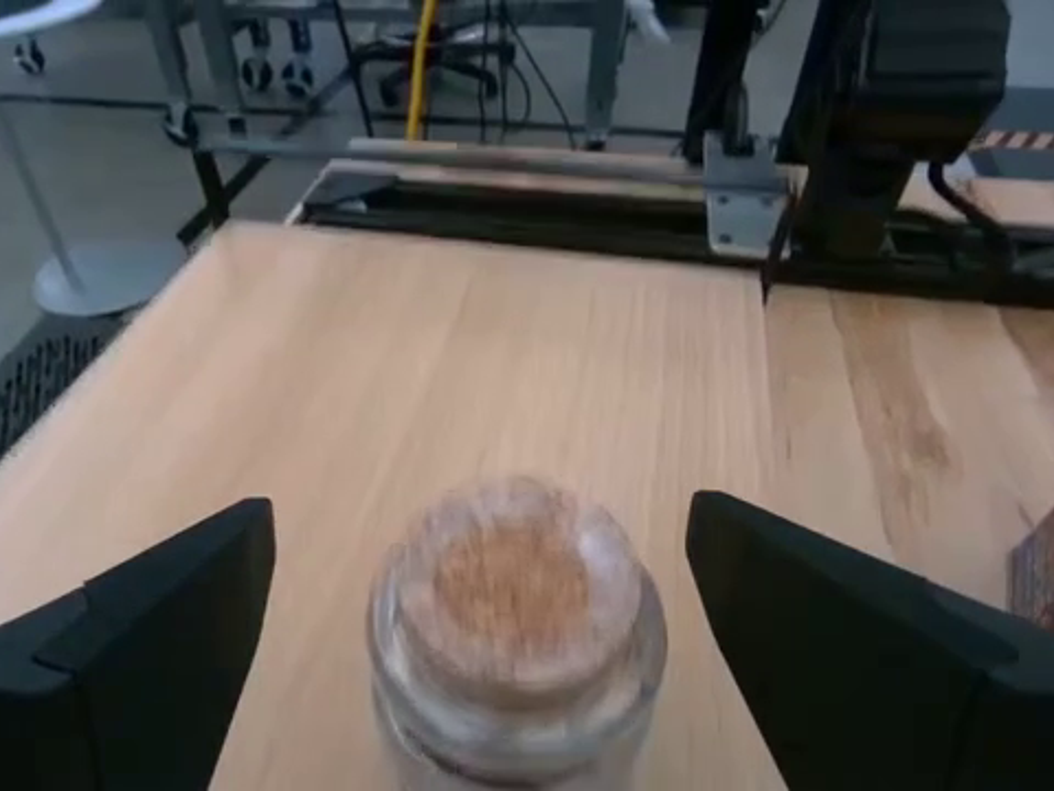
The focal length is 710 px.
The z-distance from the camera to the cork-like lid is 8.5 centimeters.
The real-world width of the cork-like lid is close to 2.9 centimeters.
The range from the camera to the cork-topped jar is 8.1 centimeters.
